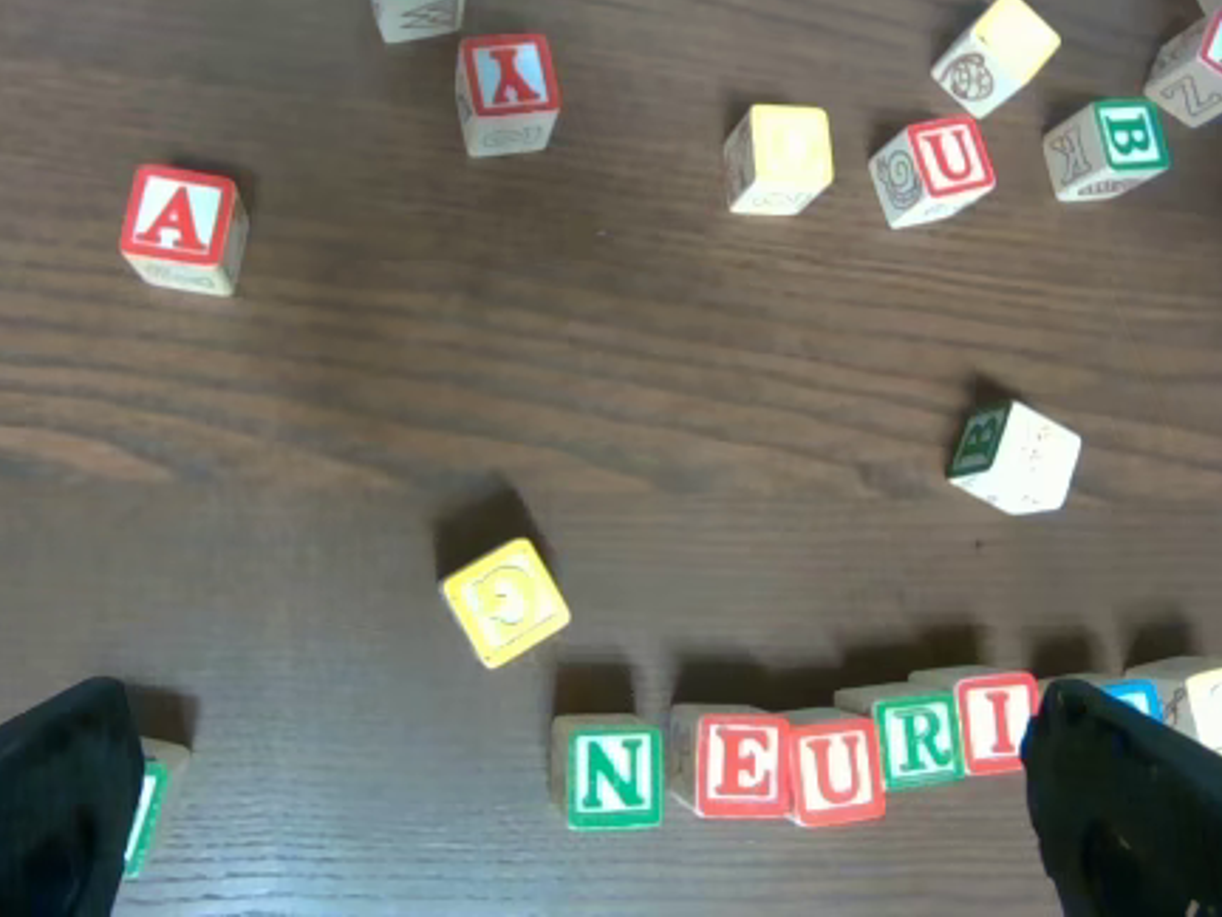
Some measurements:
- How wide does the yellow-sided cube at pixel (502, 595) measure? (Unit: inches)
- 1.2 in
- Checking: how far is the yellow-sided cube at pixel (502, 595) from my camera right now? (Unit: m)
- 0.281 m
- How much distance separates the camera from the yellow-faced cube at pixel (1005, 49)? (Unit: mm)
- 355 mm
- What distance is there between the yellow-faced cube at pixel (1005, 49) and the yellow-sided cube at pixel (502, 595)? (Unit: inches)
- 11.2 in
